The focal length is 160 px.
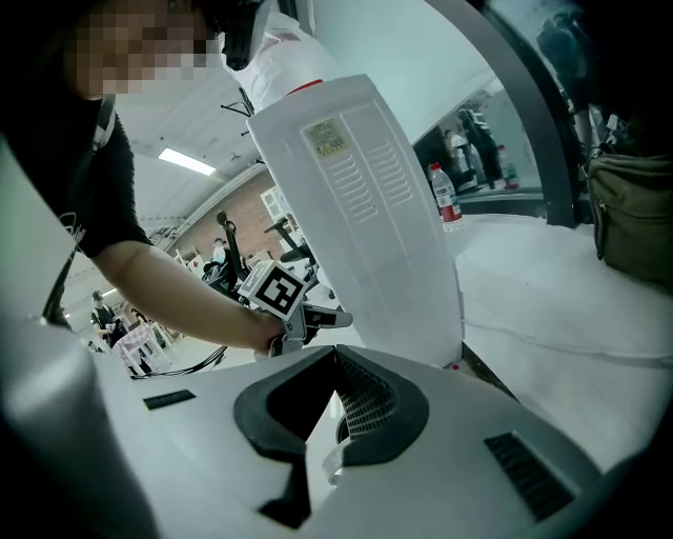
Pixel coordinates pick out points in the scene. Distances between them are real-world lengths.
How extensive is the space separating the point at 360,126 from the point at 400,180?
5.10 inches

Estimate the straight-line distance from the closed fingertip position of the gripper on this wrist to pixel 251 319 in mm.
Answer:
158

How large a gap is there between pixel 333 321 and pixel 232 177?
4455mm

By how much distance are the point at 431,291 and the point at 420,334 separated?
0.12 m

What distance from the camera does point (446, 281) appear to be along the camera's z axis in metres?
0.34

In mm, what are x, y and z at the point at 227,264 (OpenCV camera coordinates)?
(-1053, -31, 1340)

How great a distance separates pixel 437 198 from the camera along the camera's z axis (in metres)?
0.44

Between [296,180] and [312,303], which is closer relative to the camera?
[296,180]

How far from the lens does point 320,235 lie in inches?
11.42

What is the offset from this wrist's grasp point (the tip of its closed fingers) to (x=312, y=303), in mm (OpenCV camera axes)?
(-234, 284, 1367)

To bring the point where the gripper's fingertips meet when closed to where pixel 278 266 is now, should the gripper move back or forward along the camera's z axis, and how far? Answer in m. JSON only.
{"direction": "forward", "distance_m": 0.114}

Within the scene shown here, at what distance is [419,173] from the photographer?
27.3 cm

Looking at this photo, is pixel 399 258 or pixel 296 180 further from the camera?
pixel 399 258

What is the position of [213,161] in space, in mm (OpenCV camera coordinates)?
(-2422, -2074, 2285)

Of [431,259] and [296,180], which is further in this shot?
[431,259]

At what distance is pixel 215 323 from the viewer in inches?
7.01

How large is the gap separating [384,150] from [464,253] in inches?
11.36

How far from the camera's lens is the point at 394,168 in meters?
0.27

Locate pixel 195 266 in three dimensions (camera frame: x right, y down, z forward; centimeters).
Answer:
(-351.5, -2.9, 313.4)

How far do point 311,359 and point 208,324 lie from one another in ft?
0.60

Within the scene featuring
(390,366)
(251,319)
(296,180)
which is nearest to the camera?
(390,366)

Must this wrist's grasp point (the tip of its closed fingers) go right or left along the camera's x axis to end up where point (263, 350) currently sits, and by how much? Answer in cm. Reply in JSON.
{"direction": "left", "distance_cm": 11.1}

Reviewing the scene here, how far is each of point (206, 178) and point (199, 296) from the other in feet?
13.13

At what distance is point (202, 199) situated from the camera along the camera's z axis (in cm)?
306.6

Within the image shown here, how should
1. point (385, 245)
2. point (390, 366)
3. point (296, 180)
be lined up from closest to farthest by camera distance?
point (390, 366)
point (296, 180)
point (385, 245)

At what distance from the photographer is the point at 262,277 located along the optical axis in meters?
0.21

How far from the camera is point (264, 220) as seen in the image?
3.49 meters
